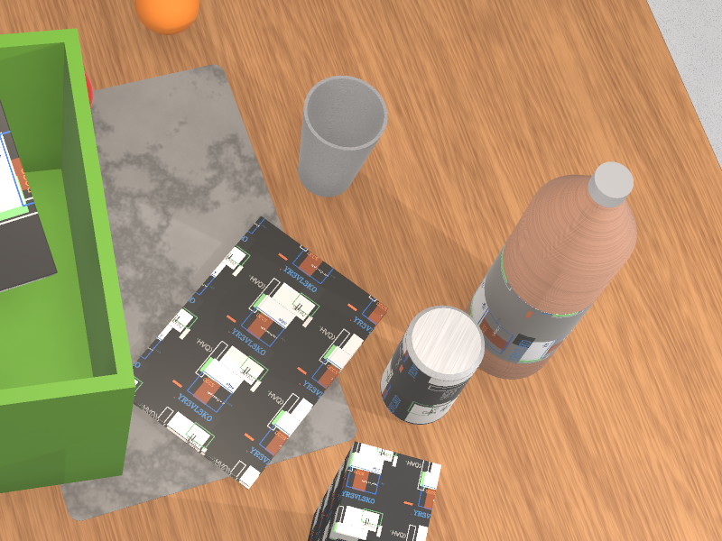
* **camera range to the cup at pixel <339, 123> (feet):** 4.9
* **depth at the can at pixel <431, 364> (feet):** 4.4
* **pixel <50, 224> depth value (feet):** 4.8
* **the book at pixel <254, 351> camera distance (feet):** 4.7
